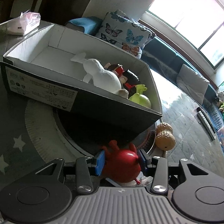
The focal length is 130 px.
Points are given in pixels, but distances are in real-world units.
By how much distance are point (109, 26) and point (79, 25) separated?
484mm

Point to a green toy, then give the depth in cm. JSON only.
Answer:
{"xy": [140, 98], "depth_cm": 22.6}

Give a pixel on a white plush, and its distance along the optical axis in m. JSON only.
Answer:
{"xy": [102, 75], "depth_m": 0.228}

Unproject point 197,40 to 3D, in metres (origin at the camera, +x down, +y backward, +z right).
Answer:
(-1.556, -1.947, 1.738)

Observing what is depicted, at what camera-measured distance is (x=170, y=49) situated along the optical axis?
5.070ft

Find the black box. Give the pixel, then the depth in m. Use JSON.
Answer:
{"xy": [103, 110], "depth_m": 0.191}

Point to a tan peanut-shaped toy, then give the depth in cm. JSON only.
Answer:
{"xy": [165, 137], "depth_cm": 23.7}

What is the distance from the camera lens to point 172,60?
163.4cm

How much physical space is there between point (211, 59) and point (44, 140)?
3.297 meters

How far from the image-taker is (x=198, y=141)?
358mm

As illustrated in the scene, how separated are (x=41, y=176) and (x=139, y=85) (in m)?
0.212

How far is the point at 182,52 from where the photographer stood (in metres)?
1.830

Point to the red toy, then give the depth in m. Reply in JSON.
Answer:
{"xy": [121, 165], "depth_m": 0.138}

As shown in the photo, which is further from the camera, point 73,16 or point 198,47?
point 198,47

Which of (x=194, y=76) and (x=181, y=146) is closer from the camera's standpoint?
(x=181, y=146)

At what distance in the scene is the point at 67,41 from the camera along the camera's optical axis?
0.278 metres

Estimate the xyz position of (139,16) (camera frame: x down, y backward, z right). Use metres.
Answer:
(-1.357, -1.414, 0.357)

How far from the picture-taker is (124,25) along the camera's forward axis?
1244 millimetres

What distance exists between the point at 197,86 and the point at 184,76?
0.280 m

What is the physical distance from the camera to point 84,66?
0.248 metres

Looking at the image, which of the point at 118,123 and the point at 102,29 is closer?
the point at 118,123

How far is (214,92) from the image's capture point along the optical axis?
176.4cm
